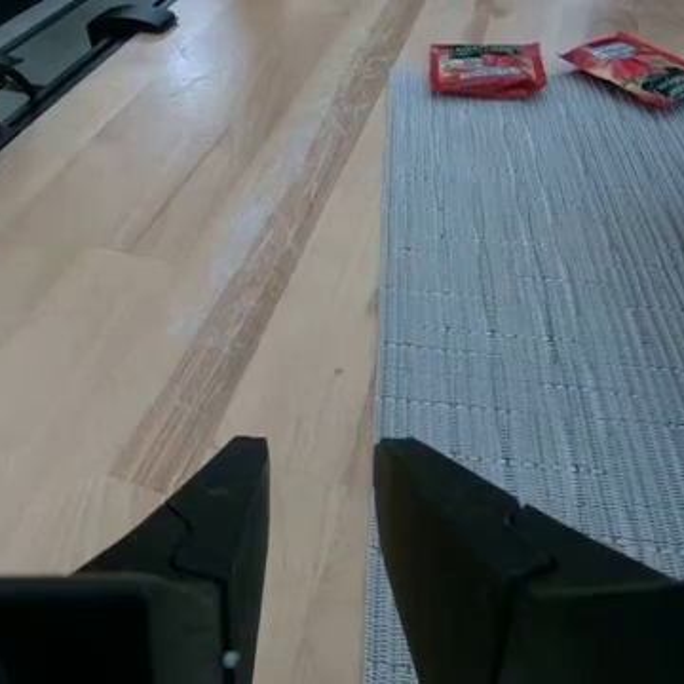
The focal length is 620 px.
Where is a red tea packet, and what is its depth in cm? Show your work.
Position in the image: (496, 73)
Edge pixels: (430, 71), (544, 71)
Apparent span = 544 - 430 = 114 px
Physical span: about 6.4 cm
Distance = focal length * physical span / apparent span = 620 * 6.4 / 114 = 34.8 cm
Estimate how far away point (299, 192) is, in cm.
29.9
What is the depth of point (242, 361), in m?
0.231
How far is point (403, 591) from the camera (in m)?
0.089
